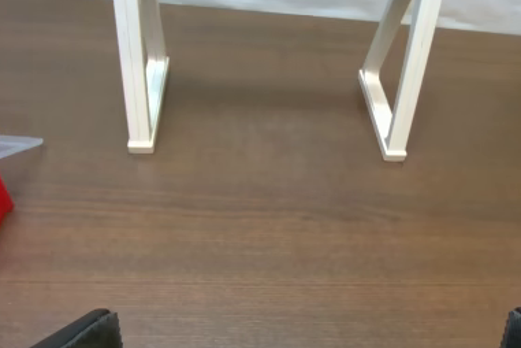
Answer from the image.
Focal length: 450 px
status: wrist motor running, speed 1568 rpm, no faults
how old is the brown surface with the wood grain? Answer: Can't tell its age from a photo.
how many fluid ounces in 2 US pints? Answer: 32 US fluid ounces
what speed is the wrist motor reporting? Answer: The wrist motor is reporting 1568 rpm.
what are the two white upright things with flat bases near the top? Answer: They look like the legs of a stand or a small piece of furniture.
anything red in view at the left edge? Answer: Yes, part of something red.
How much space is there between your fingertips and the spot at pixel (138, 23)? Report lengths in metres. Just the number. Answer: 0.388
